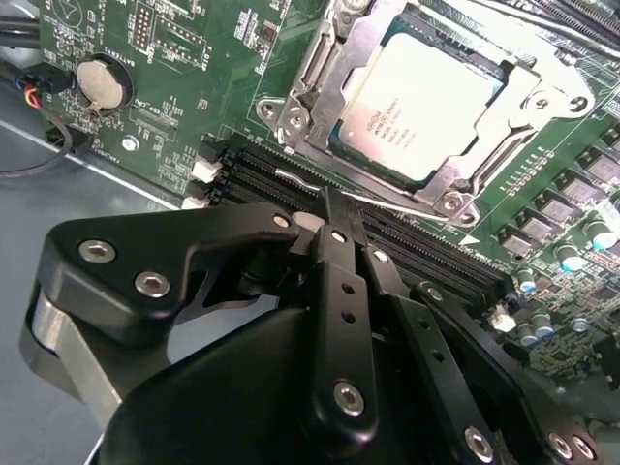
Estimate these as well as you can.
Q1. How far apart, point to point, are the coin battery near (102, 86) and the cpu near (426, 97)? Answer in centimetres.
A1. That's roughly 12.9 cm.

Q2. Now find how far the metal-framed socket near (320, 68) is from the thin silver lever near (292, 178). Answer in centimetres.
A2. It comes to 5.0 cm.

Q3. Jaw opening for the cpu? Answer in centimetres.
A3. Around 4.4 cm across.

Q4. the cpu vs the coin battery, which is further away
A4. My answer is the coin battery.

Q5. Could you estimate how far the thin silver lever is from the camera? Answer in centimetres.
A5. Around 16.8 cm.

